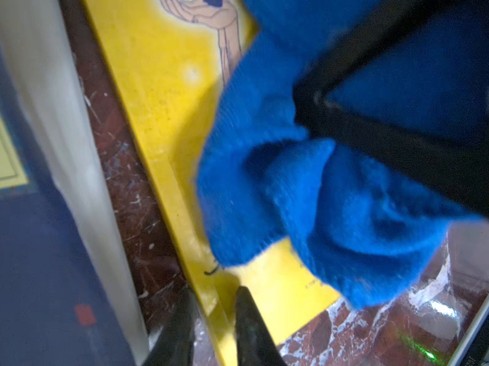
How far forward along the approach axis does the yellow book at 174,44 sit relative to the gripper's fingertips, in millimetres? To be level with the yellow book at 174,44, the gripper must still advance 31 millimetres.
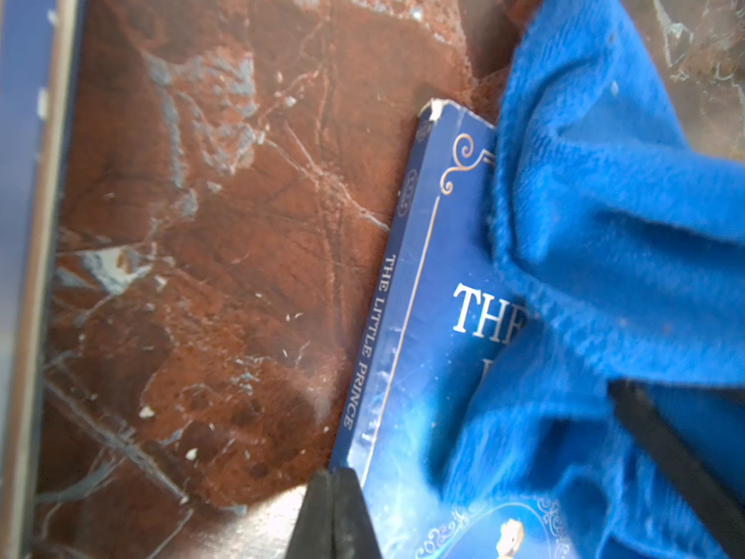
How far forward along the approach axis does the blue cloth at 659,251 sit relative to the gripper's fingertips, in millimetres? To be level with the blue cloth at 659,251, the gripper must still advance 33 millimetres.
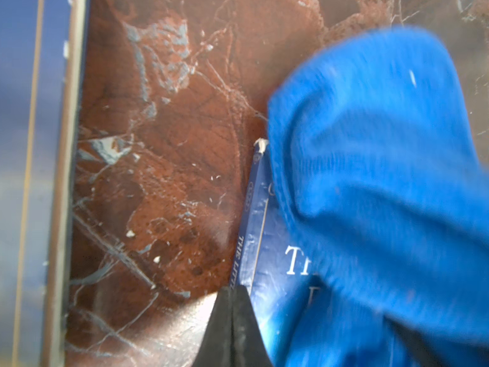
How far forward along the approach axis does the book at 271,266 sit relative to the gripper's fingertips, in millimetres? To be level with the book at 271,266, the gripper must still advance 12 millimetres.
